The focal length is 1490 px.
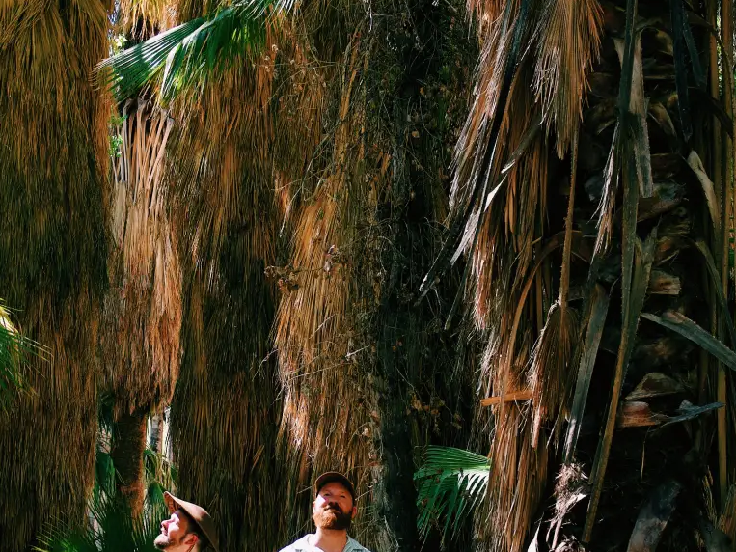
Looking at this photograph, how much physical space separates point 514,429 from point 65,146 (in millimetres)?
8712

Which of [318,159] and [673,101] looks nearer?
[673,101]

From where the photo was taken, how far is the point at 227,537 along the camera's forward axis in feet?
42.3

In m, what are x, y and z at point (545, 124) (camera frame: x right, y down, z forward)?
(0.63, -0.53, 5.34)

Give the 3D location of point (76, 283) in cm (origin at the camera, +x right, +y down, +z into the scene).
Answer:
(-268, 7, 1372)

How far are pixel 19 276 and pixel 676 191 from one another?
9186 millimetres

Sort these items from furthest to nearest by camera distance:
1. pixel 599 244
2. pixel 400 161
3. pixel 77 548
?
1. pixel 77 548
2. pixel 400 161
3. pixel 599 244

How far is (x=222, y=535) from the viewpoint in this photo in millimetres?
12942

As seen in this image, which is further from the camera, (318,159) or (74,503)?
(74,503)

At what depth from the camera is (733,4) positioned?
5.83m

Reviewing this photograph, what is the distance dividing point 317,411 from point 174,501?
2.67 meters

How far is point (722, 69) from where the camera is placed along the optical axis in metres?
5.48

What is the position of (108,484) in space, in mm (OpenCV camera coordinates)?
(-3407, 2743, 19472)

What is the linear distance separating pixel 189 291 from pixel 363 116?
446 centimetres

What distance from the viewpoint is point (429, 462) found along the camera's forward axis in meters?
9.05

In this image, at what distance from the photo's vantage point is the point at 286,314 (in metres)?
9.83

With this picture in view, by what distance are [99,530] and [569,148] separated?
29.6 ft

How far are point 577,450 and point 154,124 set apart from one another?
31.4 ft

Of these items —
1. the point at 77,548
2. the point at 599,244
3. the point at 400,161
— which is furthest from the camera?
the point at 77,548

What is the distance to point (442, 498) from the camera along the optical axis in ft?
30.5

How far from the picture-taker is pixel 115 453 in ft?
59.9

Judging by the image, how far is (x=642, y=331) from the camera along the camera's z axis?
5341mm

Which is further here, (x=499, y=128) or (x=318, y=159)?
(x=318, y=159)
